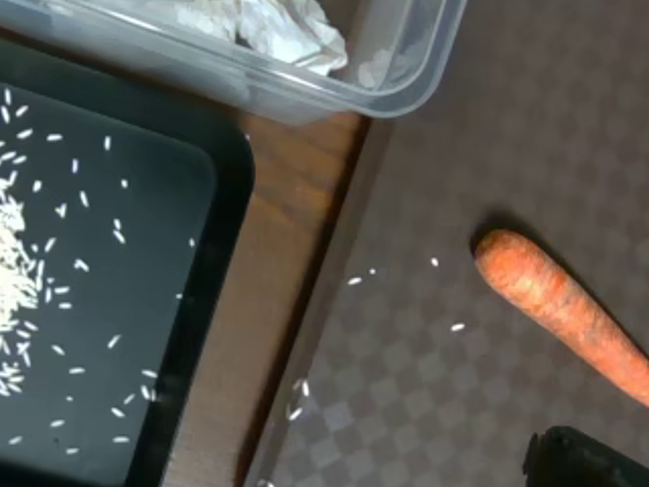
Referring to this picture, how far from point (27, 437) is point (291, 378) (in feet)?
0.390

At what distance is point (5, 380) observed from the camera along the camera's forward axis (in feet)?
0.879

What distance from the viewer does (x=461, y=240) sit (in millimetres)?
324

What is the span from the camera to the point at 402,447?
31.8 centimetres

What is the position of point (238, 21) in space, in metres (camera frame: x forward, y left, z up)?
(0.275, 0.037, 0.094)

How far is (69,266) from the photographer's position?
0.275 meters

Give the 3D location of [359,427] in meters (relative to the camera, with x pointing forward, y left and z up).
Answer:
(0.312, -0.015, -0.085)

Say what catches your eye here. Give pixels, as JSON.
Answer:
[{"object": "clear tub", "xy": [430, 31]}]

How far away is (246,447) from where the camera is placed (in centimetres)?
30.1

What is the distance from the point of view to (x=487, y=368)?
329mm

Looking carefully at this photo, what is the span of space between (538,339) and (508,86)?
123mm

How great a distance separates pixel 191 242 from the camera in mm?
290

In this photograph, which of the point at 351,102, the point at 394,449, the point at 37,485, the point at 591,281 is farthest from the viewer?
the point at 591,281

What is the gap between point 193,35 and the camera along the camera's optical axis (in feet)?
0.711

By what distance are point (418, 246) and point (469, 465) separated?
108mm

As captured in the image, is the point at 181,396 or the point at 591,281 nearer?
the point at 181,396

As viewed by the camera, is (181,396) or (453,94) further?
(453,94)

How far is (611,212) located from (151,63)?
234 millimetres
